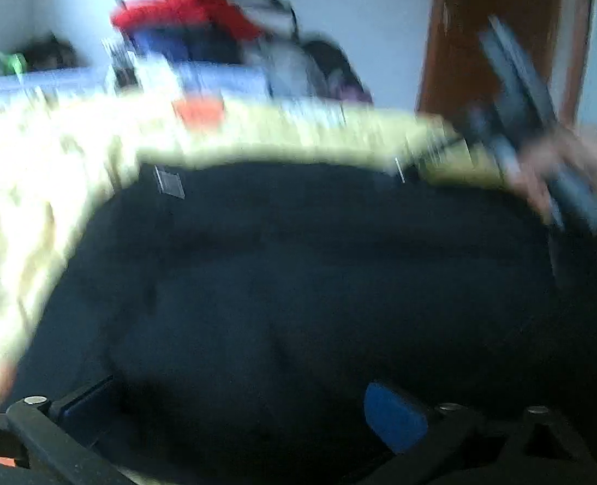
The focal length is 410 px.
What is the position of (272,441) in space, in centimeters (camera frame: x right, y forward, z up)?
(-0.9, 15.4, -8.2)

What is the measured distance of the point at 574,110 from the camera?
1255mm

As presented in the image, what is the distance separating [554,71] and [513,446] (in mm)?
2808

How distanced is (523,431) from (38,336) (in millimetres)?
220

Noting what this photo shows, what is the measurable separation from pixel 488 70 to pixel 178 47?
1837 mm

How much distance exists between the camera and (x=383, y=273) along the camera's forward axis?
0.803ft

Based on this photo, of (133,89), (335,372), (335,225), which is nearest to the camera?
(335,372)

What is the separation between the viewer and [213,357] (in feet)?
0.601

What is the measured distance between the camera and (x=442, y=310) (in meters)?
0.218

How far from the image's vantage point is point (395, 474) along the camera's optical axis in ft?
0.217

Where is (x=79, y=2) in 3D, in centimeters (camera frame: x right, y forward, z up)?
(-137.5, 207.9, 166.4)

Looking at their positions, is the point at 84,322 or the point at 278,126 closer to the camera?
the point at 84,322

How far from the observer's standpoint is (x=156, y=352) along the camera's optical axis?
0.182m

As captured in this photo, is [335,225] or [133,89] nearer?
[335,225]

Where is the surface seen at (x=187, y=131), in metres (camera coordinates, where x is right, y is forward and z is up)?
(-0.142, 0.509, 0.149)

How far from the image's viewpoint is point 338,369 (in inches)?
7.27

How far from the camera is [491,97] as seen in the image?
2.283 metres

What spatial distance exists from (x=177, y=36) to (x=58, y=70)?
116.0cm

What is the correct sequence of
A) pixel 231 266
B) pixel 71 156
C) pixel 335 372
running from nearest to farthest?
pixel 335 372
pixel 231 266
pixel 71 156

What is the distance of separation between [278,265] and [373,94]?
238.8 centimetres

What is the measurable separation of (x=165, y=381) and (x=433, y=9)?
2.581 m

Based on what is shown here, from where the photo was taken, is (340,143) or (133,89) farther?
(133,89)

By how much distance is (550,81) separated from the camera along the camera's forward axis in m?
2.113
